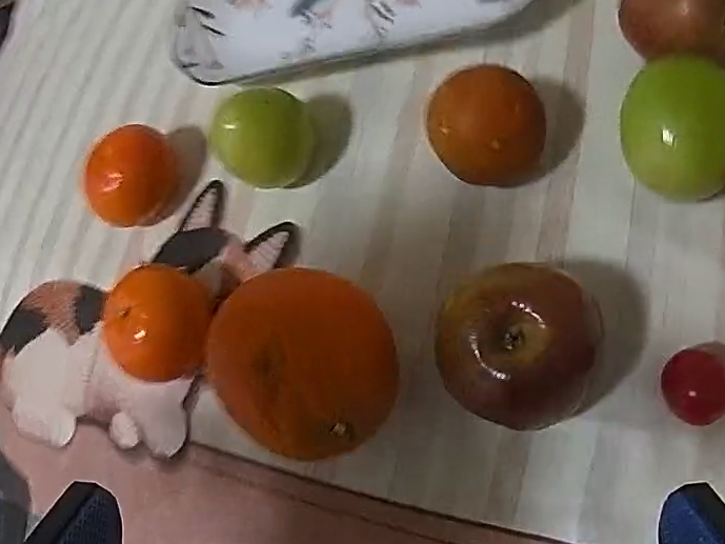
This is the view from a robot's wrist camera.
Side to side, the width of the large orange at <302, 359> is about 74 millimetres.
